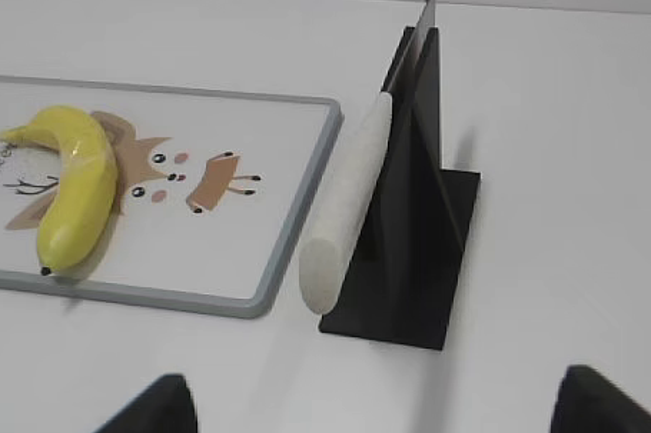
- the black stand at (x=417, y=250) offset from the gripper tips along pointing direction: 31.0 cm
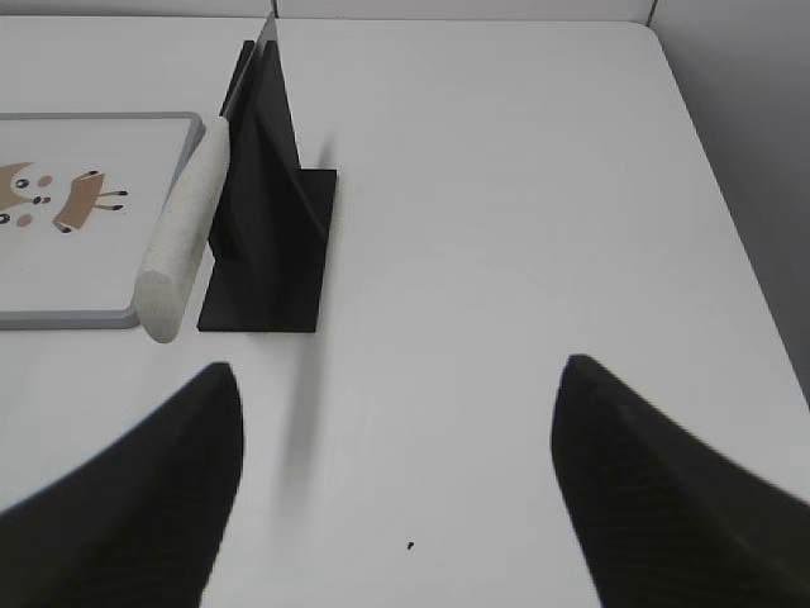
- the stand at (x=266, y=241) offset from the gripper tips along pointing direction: 27.0 cm
